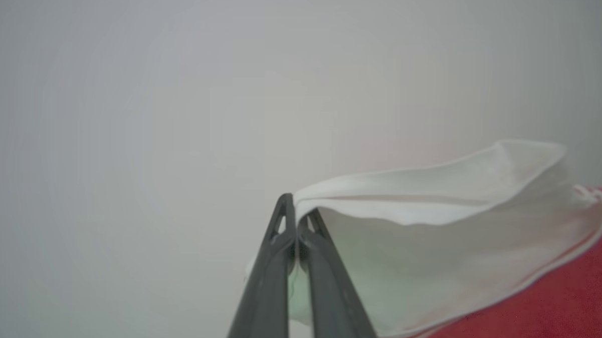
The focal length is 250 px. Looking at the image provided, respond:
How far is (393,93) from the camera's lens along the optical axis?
0.941 ft

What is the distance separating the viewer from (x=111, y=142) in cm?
29.5

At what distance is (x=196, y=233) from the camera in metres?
0.306

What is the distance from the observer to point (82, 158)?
0.296 m

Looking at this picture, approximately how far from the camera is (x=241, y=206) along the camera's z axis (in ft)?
0.983

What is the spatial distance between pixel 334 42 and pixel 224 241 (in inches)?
11.08

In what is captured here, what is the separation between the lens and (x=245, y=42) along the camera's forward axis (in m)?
0.288

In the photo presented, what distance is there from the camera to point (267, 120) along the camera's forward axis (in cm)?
29.3

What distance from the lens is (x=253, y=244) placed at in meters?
0.307

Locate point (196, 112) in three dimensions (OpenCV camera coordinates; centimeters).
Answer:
(-13.1, -7.0, 29.3)

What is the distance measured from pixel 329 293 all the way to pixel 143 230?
324 millimetres

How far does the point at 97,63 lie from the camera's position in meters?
0.290

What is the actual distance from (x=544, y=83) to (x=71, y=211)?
24.72 inches

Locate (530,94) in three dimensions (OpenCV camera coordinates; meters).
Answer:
(0.278, -0.090, 0.287)

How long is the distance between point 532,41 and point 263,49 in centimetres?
32.7

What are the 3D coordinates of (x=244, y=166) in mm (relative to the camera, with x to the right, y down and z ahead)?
(-70, -3, 296)

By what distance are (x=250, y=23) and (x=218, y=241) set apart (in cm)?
27.6

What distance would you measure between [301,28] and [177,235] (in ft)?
0.989
